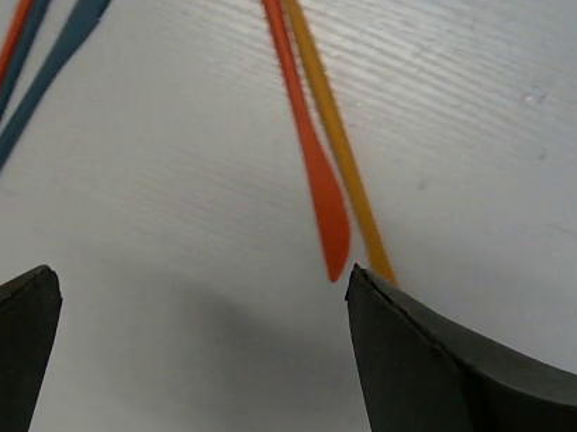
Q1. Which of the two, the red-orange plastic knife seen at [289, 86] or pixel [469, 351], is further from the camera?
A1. It would be the red-orange plastic knife seen at [289, 86].

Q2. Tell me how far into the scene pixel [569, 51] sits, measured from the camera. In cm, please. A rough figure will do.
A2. 23 cm.

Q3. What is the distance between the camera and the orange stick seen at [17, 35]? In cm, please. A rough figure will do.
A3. About 25 cm from the camera.

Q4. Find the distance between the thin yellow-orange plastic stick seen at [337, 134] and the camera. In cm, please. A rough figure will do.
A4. That's 24 cm.

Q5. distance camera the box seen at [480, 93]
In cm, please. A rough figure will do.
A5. I can't spot any box.

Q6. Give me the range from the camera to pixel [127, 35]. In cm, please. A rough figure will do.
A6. Roughly 24 cm.

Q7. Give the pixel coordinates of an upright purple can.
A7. This photo doesn't show any upright purple can.

